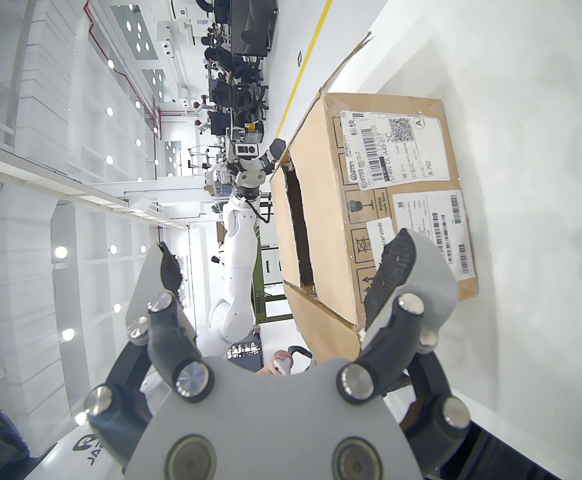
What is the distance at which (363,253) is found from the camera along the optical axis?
0.684 ft

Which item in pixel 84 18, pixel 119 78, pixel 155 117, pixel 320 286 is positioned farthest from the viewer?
pixel 155 117

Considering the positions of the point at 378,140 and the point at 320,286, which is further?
the point at 320,286

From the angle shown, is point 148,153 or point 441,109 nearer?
point 441,109

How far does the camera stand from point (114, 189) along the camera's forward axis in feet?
17.170

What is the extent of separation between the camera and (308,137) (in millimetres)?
251

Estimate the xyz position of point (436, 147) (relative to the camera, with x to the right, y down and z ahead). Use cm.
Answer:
(17.6, -9.5, 23.6)

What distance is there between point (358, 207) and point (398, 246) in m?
0.126

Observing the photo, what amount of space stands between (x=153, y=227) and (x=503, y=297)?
8.369 meters

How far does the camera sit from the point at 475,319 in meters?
0.235

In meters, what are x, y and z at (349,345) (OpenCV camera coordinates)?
(0.072, 0.123, 0.226)

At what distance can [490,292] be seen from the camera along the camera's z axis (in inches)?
8.51

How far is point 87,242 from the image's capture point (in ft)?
15.536

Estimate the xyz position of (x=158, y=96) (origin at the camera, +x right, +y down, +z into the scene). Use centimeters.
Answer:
(-362.4, -393.9, 616.5)

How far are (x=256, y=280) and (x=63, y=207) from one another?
5420 mm

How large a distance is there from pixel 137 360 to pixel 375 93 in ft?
1.485

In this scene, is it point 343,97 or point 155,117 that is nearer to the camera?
point 343,97

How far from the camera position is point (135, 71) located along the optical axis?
5.479 metres

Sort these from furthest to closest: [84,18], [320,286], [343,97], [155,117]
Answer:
[155,117]
[84,18]
[320,286]
[343,97]

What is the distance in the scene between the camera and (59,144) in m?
3.770

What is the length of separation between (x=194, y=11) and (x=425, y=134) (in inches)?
173.06

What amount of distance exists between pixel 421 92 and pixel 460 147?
0.320 ft

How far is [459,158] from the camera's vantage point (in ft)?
0.771
